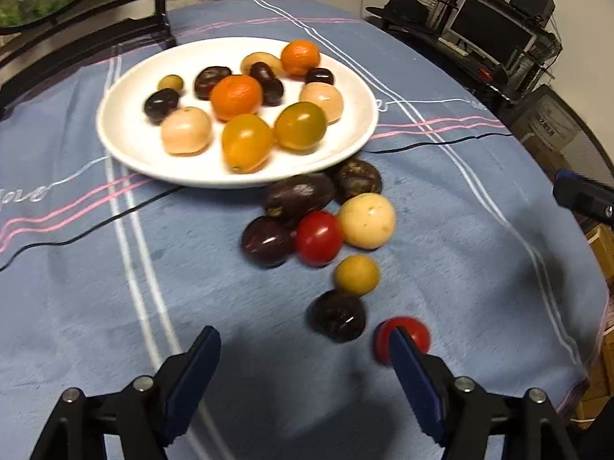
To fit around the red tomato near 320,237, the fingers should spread 2.9 cm.
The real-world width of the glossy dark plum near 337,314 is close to 3.2 cm.
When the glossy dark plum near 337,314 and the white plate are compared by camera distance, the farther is the white plate.
